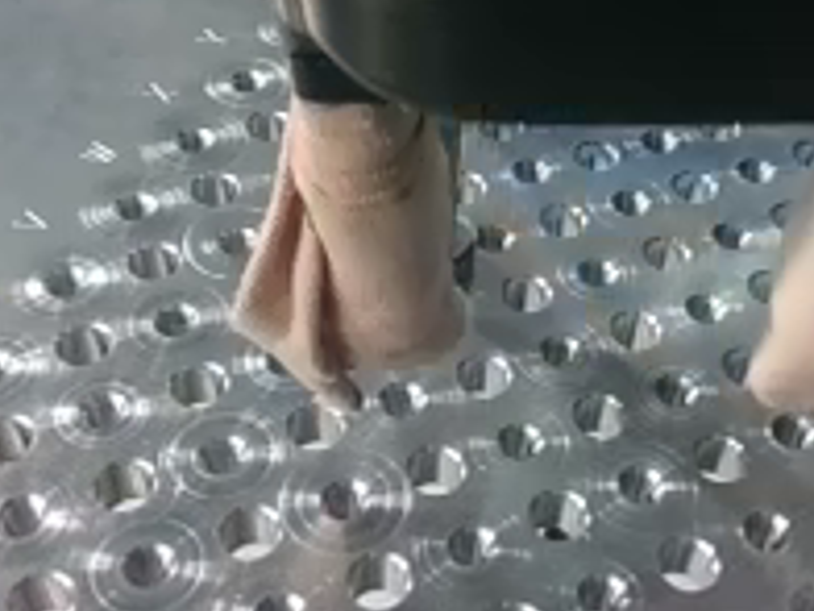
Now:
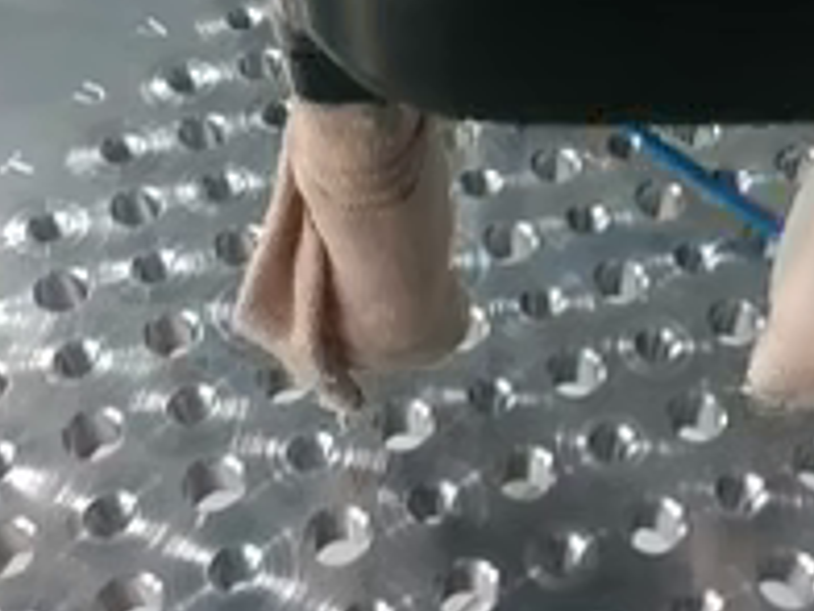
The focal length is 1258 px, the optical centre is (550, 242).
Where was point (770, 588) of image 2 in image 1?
out of view
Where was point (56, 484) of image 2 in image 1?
out of view
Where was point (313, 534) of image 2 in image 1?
out of view
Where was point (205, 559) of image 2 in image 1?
out of view
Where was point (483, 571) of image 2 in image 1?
out of view
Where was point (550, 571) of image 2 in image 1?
out of view
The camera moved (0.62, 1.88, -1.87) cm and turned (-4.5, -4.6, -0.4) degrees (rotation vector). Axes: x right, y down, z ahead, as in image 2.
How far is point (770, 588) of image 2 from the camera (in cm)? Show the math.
Same point in image 1: out of view, so can't triangulate
Depth ~ 17.7 cm
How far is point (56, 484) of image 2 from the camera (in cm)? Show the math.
Same point in image 1: out of view, so can't triangulate
Depth ~ 18.1 cm
